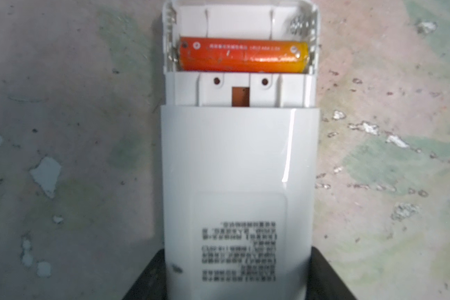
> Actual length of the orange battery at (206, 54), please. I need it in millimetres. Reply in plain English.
The actual length of the orange battery at (206, 54) is close to 44 millimetres.
